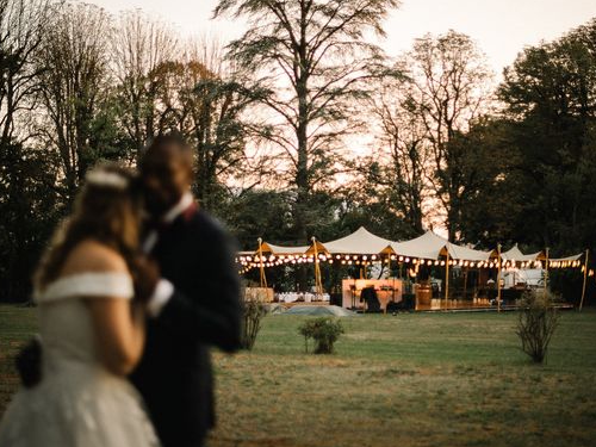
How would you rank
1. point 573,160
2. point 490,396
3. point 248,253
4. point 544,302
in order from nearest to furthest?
1. point 490,396
2. point 544,302
3. point 248,253
4. point 573,160

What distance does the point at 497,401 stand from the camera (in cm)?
1011

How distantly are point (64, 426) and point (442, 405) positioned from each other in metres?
7.19

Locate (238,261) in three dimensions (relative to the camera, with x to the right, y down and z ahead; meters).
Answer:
(-2.59, 1.67, 39.29)

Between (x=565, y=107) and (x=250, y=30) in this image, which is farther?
(x=565, y=107)

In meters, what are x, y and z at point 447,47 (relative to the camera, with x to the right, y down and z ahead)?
(8.18, -9.65, 48.75)

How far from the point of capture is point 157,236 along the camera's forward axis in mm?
3327

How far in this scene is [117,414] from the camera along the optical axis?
3.05 metres

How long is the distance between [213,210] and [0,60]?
12087 mm

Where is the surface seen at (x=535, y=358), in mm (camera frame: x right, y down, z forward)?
(3822, 2164, 14448)

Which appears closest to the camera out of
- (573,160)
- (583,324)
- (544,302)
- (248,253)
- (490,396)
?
(490,396)

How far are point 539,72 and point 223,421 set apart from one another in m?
44.6

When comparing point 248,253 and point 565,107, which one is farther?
point 565,107

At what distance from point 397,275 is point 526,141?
13710mm

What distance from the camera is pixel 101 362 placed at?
9.95 feet

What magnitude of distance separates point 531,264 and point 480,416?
33.4 metres

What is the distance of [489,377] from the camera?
12.4 metres

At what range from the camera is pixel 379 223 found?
1843 inches

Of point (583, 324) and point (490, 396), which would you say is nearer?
point (490, 396)

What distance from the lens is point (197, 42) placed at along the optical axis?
149 ft

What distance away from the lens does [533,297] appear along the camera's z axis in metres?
14.2

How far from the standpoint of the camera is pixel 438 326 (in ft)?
85.9

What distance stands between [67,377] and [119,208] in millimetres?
616
